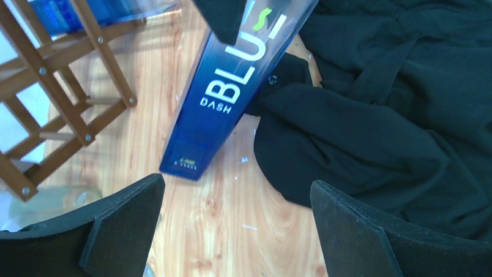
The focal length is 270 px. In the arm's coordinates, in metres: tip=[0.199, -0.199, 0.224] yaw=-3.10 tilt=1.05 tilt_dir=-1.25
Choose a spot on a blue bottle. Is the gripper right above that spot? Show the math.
Blue bottle: at (234, 68)
Going straight down, the gripper lands at: (310, 183)
Offset right in the image ~ -0.029 m
Offset up in the image ~ 0.091 m
Image right, in the arm's axes = (cos(yaw), sin(yaw)) = (cos(-3.10), sin(-3.10)) = (-0.999, -0.042)
Image up, in the arm's axes = (-sin(yaw), cos(yaw)) = (0.042, -0.999)
Move = offset right * image right + offset up * image up = -0.029 * (-0.999, -0.042) + 0.091 * (0.042, -0.999) = (0.033, -0.090) m
New position = tip + move = (0.199, -0.199) + (0.033, -0.090) = (0.232, -0.289) m
Distance to move = sqrt(0.033**2 + (-0.090)**2) = 0.096 m
Lined up (within 0.02 m)? 0.096 >= 0.02, so no
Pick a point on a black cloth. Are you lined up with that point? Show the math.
Black cloth: at (383, 134)
Going straight down, the gripper lands at: (310, 183)
Offset right in the image ~ 0.081 m
Offset up in the image ~ 0.047 m
Image right, in the arm's axes = (cos(yaw), sin(yaw)) = (cos(-3.10), sin(-3.10)) = (-0.999, -0.042)
Image up, in the arm's axes = (-sin(yaw), cos(yaw)) = (0.042, -0.999)
Move = offset right * image right + offset up * image up = 0.081 * (-0.999, -0.042) + 0.047 * (0.042, -0.999) = (-0.079, -0.050) m
New position = tip + move = (0.199, -0.199) + (-0.079, -0.050) = (0.120, -0.249) m
Distance to move = sqrt((-0.079)**2 + (-0.050)**2) = 0.093 m
Lined up (within 0.02 m)? 0.093 >= 0.02, so no
